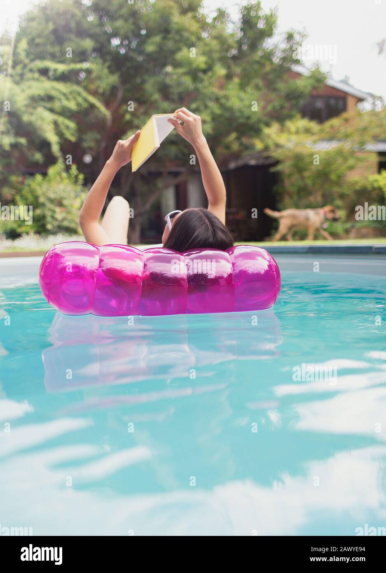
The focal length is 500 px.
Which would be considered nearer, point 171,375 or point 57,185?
point 171,375

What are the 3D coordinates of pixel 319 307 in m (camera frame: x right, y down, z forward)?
(1.15, 0.19, 4.51)

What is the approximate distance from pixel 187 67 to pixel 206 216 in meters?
13.0

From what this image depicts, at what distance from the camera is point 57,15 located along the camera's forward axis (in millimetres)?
15469

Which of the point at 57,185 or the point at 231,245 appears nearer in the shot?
the point at 231,245

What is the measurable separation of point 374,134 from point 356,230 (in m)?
3.26

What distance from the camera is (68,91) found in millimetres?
14453

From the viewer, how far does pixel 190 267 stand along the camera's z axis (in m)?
3.42

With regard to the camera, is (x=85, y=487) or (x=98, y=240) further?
(x=98, y=240)

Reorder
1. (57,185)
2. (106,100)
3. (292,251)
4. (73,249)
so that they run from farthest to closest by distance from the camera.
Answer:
(106,100)
(57,185)
(292,251)
(73,249)

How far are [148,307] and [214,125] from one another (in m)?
13.8

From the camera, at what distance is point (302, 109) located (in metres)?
19.2

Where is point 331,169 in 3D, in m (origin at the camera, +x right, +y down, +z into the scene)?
(4.53, -3.83, 16.27)

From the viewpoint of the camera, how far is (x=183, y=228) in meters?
3.61

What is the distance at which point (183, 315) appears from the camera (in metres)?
3.99

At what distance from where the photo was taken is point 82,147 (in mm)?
17141

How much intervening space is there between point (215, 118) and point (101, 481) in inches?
622

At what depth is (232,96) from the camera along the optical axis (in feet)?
51.5

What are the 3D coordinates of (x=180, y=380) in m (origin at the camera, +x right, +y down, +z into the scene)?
(-0.06, 0.44, 2.33)

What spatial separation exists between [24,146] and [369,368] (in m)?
13.8

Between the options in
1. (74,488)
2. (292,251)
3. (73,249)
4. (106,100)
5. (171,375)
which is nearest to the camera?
(74,488)

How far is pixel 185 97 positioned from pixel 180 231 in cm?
1375

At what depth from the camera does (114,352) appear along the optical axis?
2.91m
